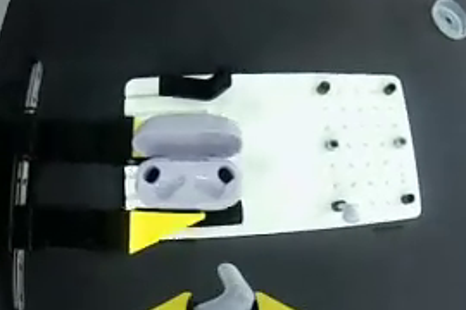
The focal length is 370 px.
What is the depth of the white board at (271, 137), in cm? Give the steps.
Actual size ≈ 15.8 cm
Edge pixels: (268, 75), (276, 233)
Size in pixels = sqrt((276 - 268)^2 + (233 - 75)^2) = 158 px
Distance = focal length * actual size / size in pixels = 370 * 15.8 / 158 = 37.0 cm
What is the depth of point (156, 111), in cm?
34.4
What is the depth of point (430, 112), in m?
0.381
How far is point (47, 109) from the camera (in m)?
0.343
